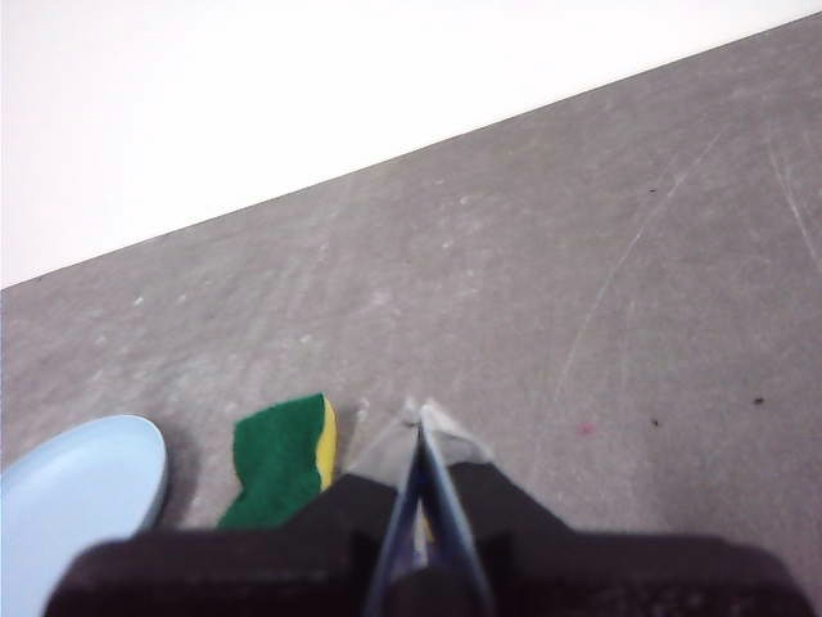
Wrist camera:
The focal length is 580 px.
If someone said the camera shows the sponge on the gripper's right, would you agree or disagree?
Disagree
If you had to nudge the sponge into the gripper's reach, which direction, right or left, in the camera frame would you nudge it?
Right
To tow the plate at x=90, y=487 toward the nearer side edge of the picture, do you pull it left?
Yes
